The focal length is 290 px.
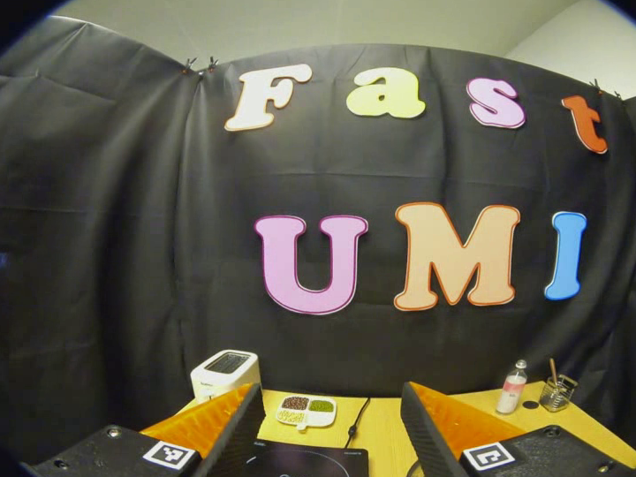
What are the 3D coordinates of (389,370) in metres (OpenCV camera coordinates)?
(0.195, 0.410, 0.677)

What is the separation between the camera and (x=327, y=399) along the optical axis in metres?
0.663

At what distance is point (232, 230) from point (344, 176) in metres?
0.348

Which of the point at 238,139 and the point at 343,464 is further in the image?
the point at 238,139

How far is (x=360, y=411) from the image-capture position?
0.610 meters

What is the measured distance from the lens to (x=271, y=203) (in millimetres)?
749

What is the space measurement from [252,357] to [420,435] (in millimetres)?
677

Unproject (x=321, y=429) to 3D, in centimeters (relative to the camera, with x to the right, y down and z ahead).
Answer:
(0.0, 51.4, 52.7)

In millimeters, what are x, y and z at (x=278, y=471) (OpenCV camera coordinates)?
(-81, 459, 328)

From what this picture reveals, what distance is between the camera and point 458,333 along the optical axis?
652mm

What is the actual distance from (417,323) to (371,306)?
135 mm

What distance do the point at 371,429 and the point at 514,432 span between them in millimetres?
631

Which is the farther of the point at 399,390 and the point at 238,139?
the point at 238,139

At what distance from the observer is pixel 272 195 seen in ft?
2.461

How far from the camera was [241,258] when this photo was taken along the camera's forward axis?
2.483 ft

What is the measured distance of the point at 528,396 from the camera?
53.0 centimetres

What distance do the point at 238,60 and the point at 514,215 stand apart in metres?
1.087

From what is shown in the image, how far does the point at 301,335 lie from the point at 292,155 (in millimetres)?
554

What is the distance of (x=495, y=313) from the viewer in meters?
0.632

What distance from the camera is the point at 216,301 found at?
0.751 meters

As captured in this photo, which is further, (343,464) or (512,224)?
(512,224)
